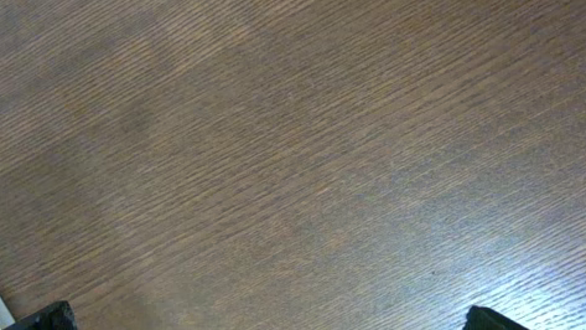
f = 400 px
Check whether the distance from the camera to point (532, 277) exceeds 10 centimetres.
Yes.
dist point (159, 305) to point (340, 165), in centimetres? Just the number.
14.1
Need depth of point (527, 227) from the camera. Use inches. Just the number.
9.9
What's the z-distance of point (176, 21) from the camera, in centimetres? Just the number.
24.7
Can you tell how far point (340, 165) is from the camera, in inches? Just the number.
9.7
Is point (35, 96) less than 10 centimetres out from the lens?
No.
